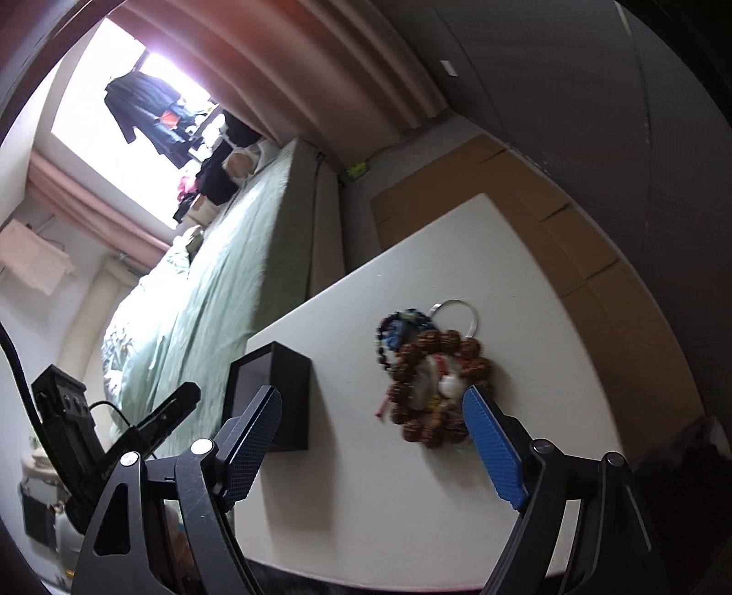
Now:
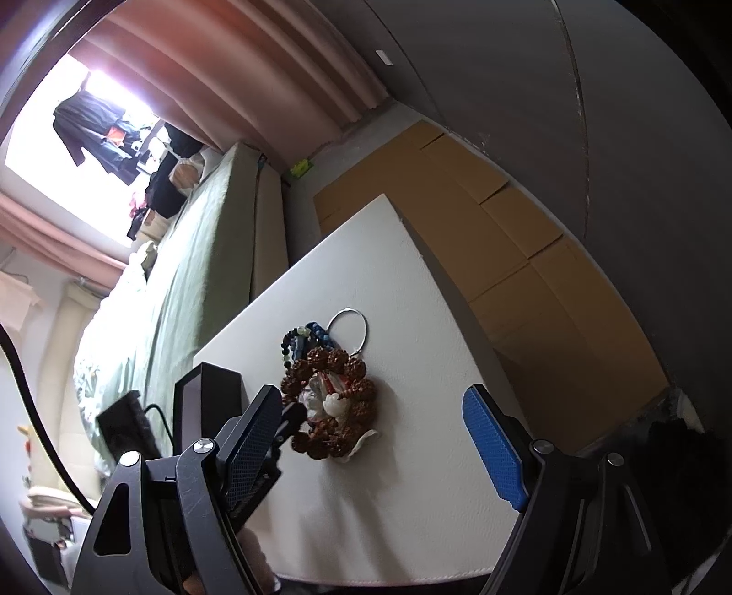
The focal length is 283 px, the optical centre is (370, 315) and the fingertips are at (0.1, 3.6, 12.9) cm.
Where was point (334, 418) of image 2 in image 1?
[448, 399]
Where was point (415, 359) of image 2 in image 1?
[531, 349]
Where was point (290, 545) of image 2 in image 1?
[352, 544]
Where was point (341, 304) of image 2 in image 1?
[445, 293]
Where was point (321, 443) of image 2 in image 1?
[439, 425]
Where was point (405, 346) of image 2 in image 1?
[520, 335]
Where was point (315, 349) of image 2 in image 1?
[428, 331]
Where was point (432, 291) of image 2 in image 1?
[546, 288]
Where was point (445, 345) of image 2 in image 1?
[561, 337]
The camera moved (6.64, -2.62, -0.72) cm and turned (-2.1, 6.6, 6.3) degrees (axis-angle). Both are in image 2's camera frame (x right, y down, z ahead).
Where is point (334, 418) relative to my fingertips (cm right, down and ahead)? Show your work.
Match in image 1: (448, 399)
Lens distortion: too large to triangulate
Depth: about 20.6 cm
Right of the camera: about -2.8 cm
Down from the camera: about 7.9 cm
From the fingertips = (right, down, depth) - fingertips = (-2.8, 7.9, 20.6) - (0.1, 3.6, 12.9) = (-2.9, 4.3, 7.7) cm
Would the fingertips close on that exact spot? no
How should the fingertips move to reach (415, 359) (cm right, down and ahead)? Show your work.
Match in image 1: (531, 349)
Lens distortion: too large to triangulate
Depth: about 21.0 cm
Right of the camera = (x - centre x) * depth / focal length = (415 - 370) * 21.0 / 283 = 3.3 cm
Down from the camera = (y - centre y) * depth / focal length = (359 - 315) * 21.0 / 283 = 3.3 cm
From the fingertips = (right, down, depth) - fingertips = (3.3, 3.3, 21.0) - (0.1, 3.6, 12.9) = (3.2, -0.3, 8.1) cm
Would the fingertips close on that exact spot? no
